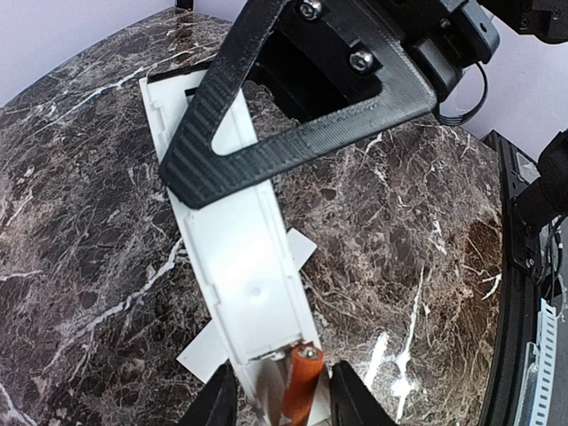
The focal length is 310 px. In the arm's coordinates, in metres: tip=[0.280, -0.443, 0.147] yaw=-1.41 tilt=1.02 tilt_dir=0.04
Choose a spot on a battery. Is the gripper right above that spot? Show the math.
Battery: at (306, 359)
Spot straight below the gripper: (284, 375)
Gap right in the image ≈ 0.005 m
Gap up in the image ≈ 0.003 m
Image right, in the arm's axes = (cos(yaw), sin(yaw)) = (cos(-1.41), sin(-1.41)) = (0.160, -0.987)
Image up, in the arm's axes = (-sin(yaw), cos(yaw)) = (0.987, 0.160)
Move = gap right × image right + gap up × image up = 0.005 × (0.160, -0.987) + 0.003 × (0.987, 0.160) = (0.004, -0.004) m
Target = tip + move = (0.280, -0.443) + (0.004, -0.004) = (0.284, -0.447) m
Length of the move = √(0.004² + (-0.004)²) = 0.006 m
Lined up (within 0.02 m)? 0.006 < 0.02, so yes
